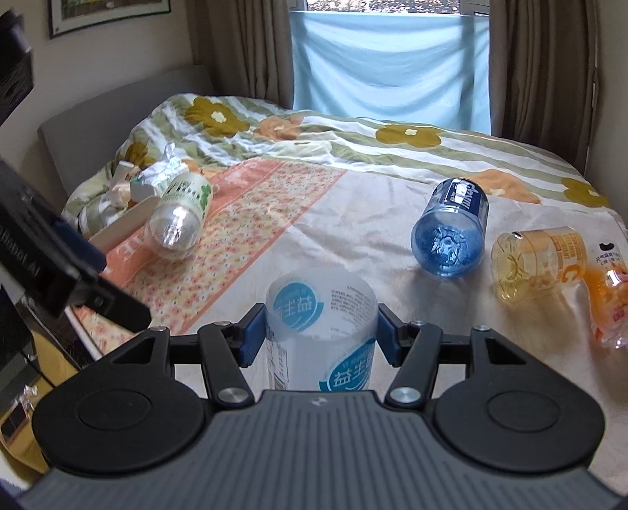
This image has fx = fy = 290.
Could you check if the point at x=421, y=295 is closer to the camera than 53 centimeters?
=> Yep.
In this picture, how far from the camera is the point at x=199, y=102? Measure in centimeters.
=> Approx. 118.1 centimeters.
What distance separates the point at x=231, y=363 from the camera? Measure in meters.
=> Approx. 0.071 meters.
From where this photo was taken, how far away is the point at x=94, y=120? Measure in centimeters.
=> Approx. 90.7 centimeters.
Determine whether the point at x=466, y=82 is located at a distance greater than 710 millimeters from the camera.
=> Yep.
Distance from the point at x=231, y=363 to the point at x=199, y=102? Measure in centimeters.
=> Approx. 141.2 centimeters.
